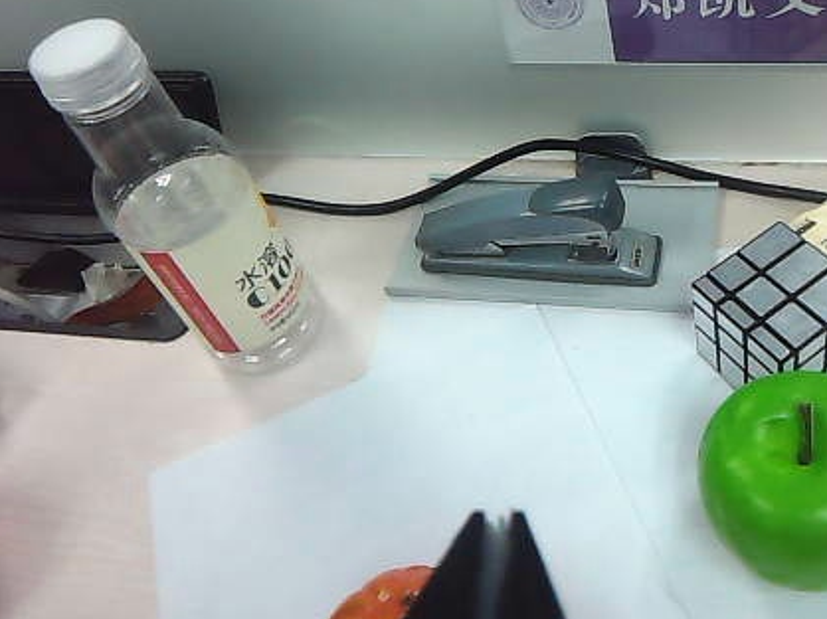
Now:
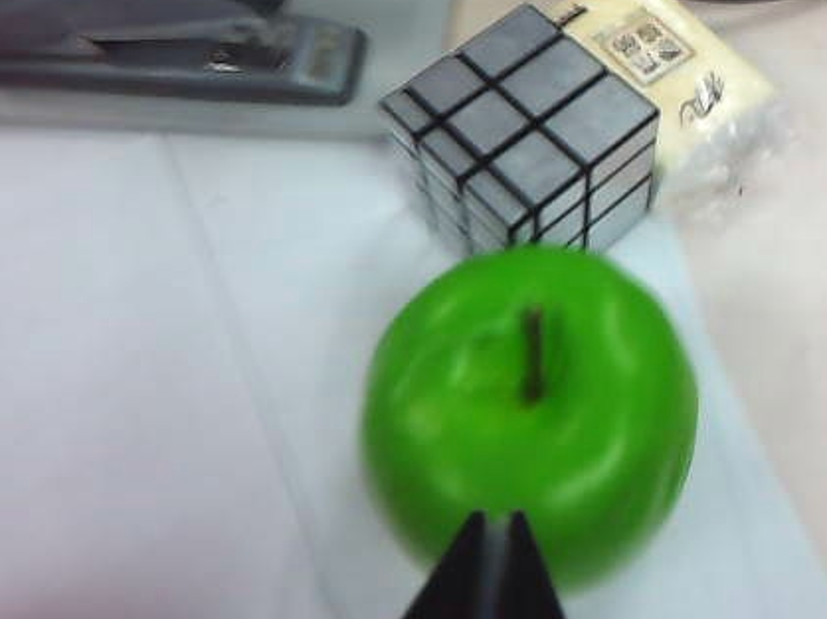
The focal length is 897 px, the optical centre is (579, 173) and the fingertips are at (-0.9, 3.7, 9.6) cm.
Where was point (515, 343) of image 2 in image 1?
[795, 423]
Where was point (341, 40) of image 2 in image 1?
[648, 243]
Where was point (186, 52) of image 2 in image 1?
[555, 252]
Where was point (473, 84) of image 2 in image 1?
[749, 272]
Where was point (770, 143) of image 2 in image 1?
out of view
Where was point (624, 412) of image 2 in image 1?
out of view
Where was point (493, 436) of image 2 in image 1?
[785, 477]
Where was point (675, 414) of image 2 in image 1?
out of view
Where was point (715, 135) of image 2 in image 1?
out of view
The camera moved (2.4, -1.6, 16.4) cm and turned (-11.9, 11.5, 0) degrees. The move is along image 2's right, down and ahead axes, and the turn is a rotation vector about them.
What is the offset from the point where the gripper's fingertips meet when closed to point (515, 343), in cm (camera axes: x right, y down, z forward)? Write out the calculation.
Match in image 1: (795, 423)
Lens distortion: small
Corrected for the turn = (795, 423) rotated by (11.9, -11.5, 0) degrees = (606, 226)
Parallax in y = 226 - 343 = -117 px
Pixels from centre = 226 - 173 = 53 px
Depth = (focal length · move down - pixels from centre · move ahead) / parallax = (897 · (-1.6) - 53 · 16.4) / (-117) = (-1435.2 - 869.2) / (-117) = -2304.4 / (-117) = 19.7 cm
Right of the camera = (x - centre x) · depth / focal length = (515 - 579) · 19.7 / 897 = -1.4 cm
Down from the camera = (y - centre y) · depth / focal length = (343 - 173) · 19.7 / 897 = 3.7 cm
Offset = (right, down, depth) - fingertips = (-1.4, 3.7, 19.7) - (-0.9, 3.7, 9.6) = (-0.5, 0.0, 10.1) cm
Between the fingers? no
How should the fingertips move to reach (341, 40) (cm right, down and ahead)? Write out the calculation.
Match in image 1: (648, 243)
Lens distortion: small
Corrected for the turn = (648, 243) rotated by (11.9, -11.5, 0) degrees = (466, 55)
Parallax in x = 466 - 341 = 125 px
Pixels from centre = 466 - 579 = -113 px
Depth = (focal length · move right - pixels from centre · move ahead) / parallax = (897 · 2.4 - (-113) · 16.4) / 125 = (2152.8 - (-1853.2)) / 125 = 4006 / 125 = 32.0 cm
Right of the camera = (x - centre x) · depth / focal length = (341 - 579) · 32.0 / 897 = -8.5 cm
Down from the camera = (y - centre y) · depth / focal length = (40 - 173) · 32.0 / 897 = -4.7 cm
Offset = (right, down, depth) - fingertips = (-8.5, -4.7, 32.0) - (-0.9, 3.7, 9.6) = (-7.6, -8.4, 22.4) cm
Between the fingers? no
